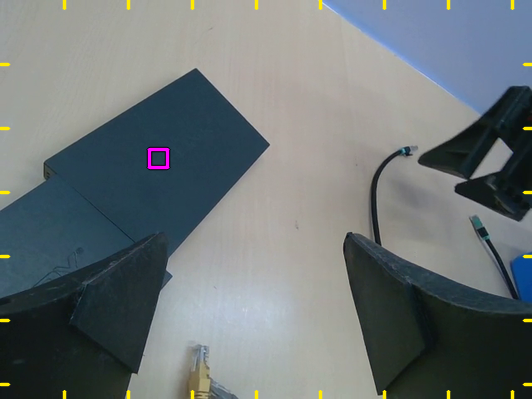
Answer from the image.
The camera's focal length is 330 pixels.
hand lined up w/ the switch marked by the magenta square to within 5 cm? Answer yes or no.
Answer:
No.
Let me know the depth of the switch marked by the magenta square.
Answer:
24.2 cm.
